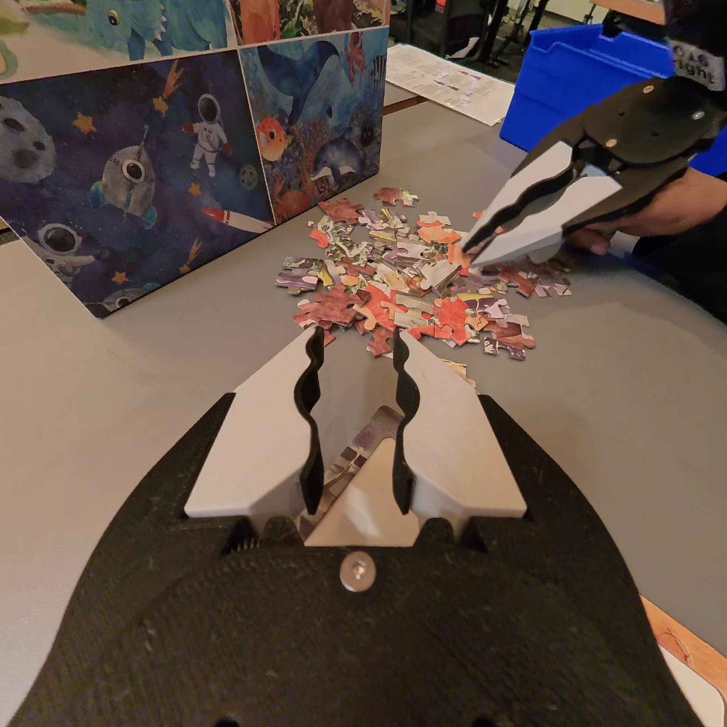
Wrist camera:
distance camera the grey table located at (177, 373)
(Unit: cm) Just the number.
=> 18.4
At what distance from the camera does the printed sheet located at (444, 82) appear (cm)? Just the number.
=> 52.6
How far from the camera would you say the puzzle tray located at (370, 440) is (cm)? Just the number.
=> 17.8
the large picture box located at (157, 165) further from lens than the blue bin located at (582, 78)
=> no
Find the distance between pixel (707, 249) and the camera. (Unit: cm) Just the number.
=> 25.2
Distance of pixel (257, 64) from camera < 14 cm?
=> no
